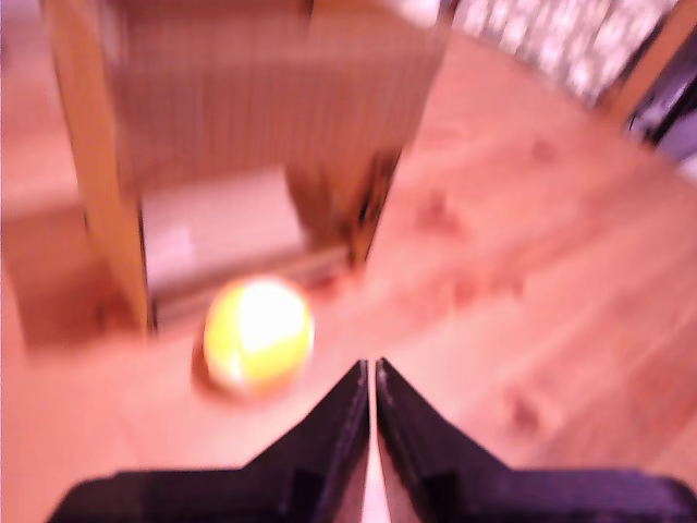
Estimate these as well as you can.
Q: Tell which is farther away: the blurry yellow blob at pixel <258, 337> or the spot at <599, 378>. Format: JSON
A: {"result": "spot at <599, 378>"}
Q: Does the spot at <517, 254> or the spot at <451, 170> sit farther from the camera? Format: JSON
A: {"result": "spot at <451, 170>"}
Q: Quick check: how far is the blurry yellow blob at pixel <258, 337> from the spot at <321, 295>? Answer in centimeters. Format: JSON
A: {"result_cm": 8.3}
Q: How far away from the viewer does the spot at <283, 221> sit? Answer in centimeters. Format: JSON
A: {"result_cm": 32.5}
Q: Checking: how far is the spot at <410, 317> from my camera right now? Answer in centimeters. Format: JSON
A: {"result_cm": 33.1}
